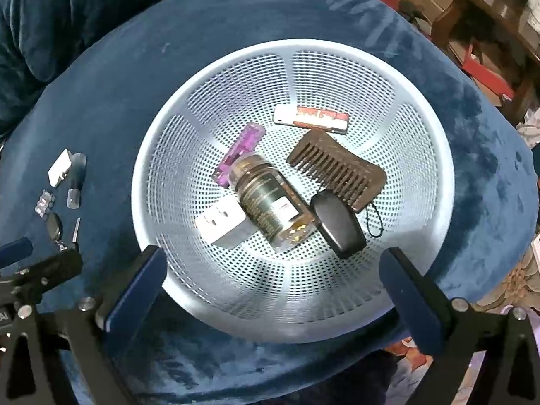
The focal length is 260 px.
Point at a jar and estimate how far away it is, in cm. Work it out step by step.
Pixel: (267, 198)
Opposite edges: (248, 216), (290, 184)
Size in the image = √((290 - 248)² + (216 - 184)²) = 53 px
Physical size ≈ 4.4 cm
Distance from the camera = focal length · physical size / size in the image = 260 · 4.4 / 53 = 21.6 cm
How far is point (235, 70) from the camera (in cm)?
24.2
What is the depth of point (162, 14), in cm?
47.4
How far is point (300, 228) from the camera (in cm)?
19.4
